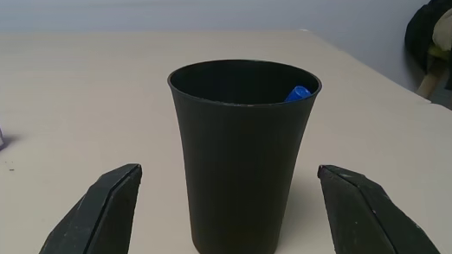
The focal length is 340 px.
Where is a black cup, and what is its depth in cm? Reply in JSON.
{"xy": [244, 157], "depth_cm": 18.0}
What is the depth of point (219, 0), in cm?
120.2
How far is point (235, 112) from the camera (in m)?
0.163
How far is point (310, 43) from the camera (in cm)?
85.4
